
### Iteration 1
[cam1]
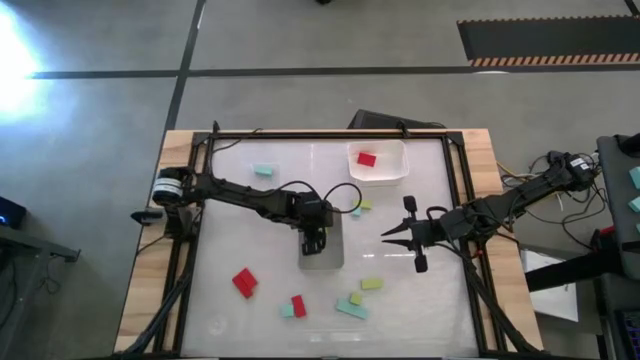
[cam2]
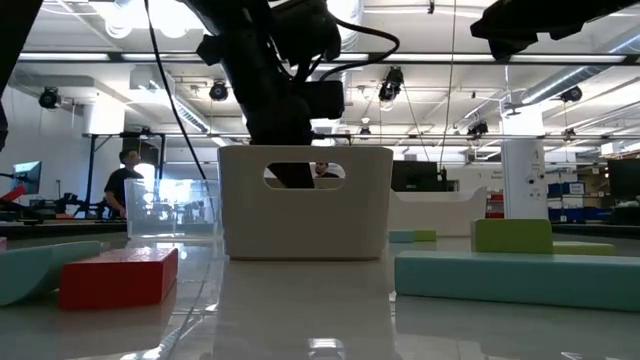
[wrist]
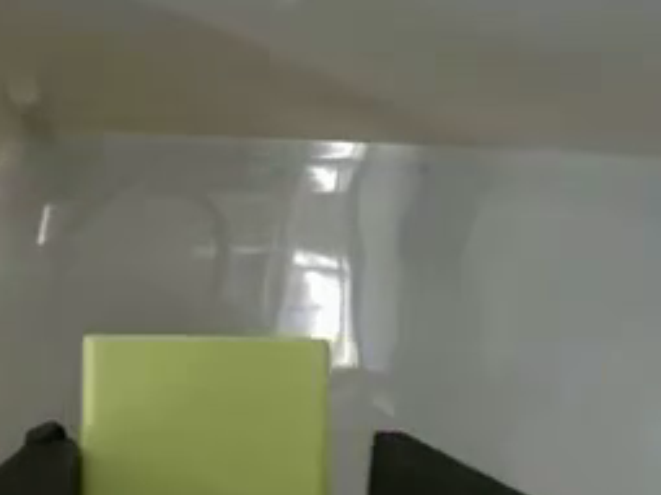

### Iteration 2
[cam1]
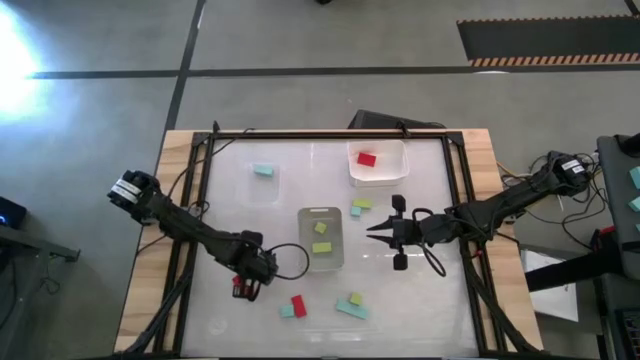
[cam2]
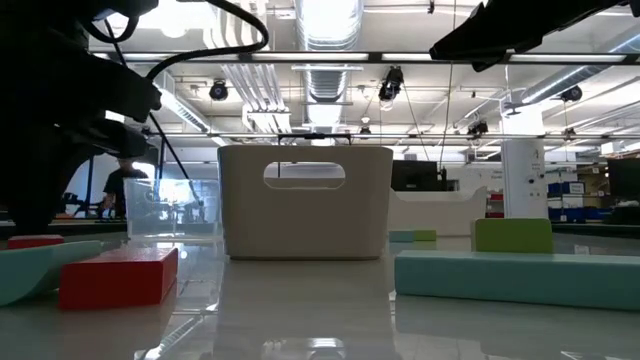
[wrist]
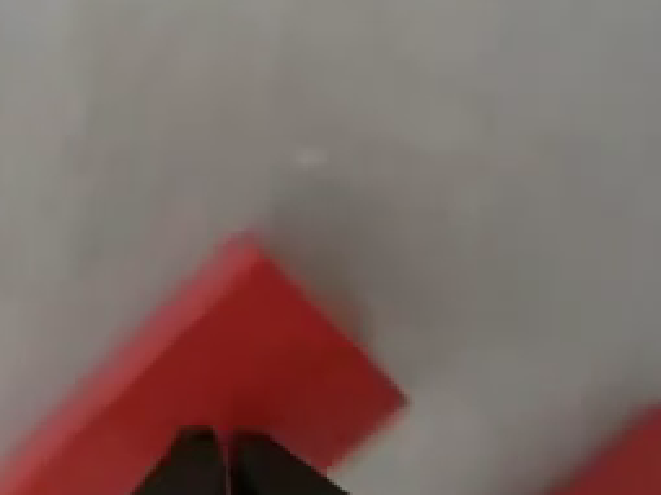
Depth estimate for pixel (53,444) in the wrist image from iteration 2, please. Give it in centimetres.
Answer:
11.2 centimeters
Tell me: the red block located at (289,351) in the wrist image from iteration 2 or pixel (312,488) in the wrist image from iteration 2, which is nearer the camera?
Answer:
Pixel (312,488) in the wrist image from iteration 2
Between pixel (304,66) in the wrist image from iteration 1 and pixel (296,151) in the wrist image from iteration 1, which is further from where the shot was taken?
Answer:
Pixel (296,151) in the wrist image from iteration 1
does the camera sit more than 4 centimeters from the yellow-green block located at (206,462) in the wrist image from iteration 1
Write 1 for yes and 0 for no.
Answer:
1
